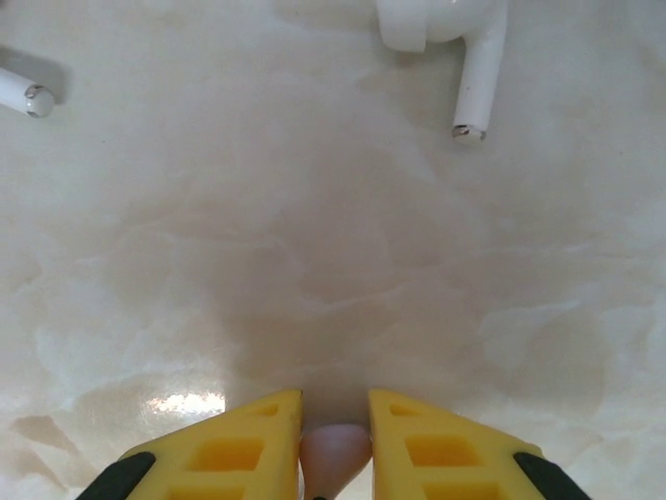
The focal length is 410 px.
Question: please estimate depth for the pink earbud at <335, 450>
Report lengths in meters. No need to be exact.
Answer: 0.09 m

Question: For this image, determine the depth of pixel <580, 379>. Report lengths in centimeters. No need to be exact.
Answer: 9 cm

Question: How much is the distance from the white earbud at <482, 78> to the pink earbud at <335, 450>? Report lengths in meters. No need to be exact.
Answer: 0.08 m

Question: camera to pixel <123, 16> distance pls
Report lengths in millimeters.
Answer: 76 mm

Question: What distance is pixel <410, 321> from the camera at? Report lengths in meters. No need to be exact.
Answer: 0.09 m

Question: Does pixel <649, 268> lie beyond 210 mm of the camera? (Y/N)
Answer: N

